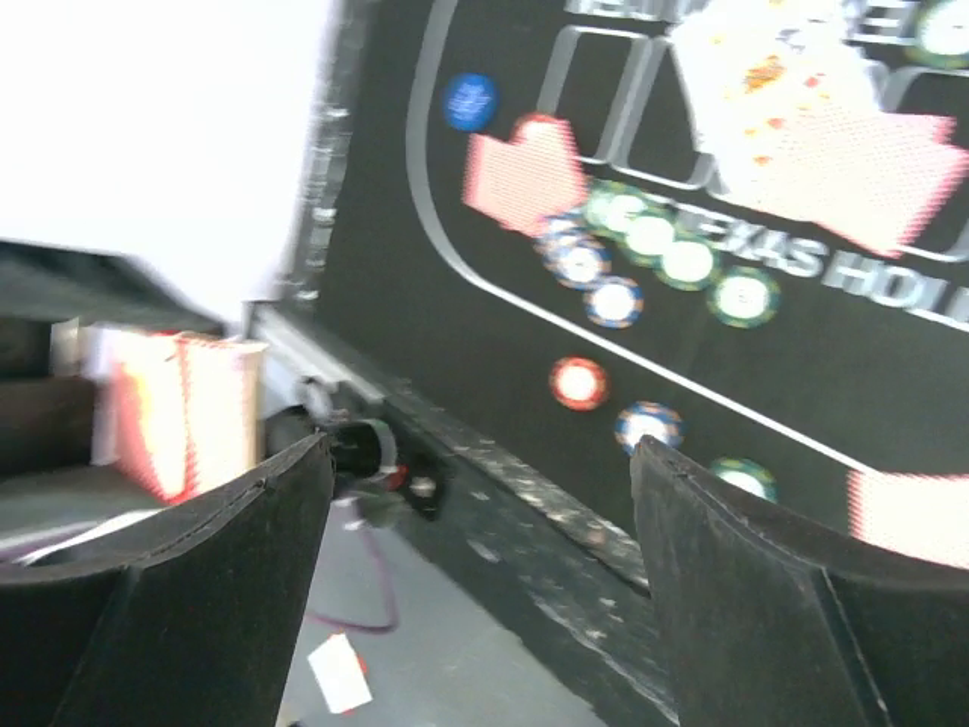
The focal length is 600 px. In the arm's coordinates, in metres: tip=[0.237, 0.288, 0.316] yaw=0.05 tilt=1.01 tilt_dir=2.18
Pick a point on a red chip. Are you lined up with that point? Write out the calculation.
Red chip: at (580, 382)
Where the gripper would land if it went straight down: (789, 379)
Error right in the picture ≈ -0.149 m
Error up in the picture ≈ -0.009 m
Picture right, in the arm's axes = (cos(yaw), sin(yaw)) = (cos(0.05), sin(0.05)) = (0.999, 0.050)
Picture up, in the arm's axes = (-sin(yaw), cos(yaw)) = (-0.050, 0.999)
Move = error right * picture right + error up * picture up = -0.149 * (0.999, 0.050) + (-0.009) * (-0.050, 0.999) = (-0.148, -0.016) m
Target = tip + move = (0.237, 0.288) + (-0.148, -0.016) = (0.089, 0.272) m
Length of the move = sqrt((-0.148)^2 + (-0.016)^2) = 0.149 m
Lined up (within 0.02 m)? 0.149 >= 0.02, so no
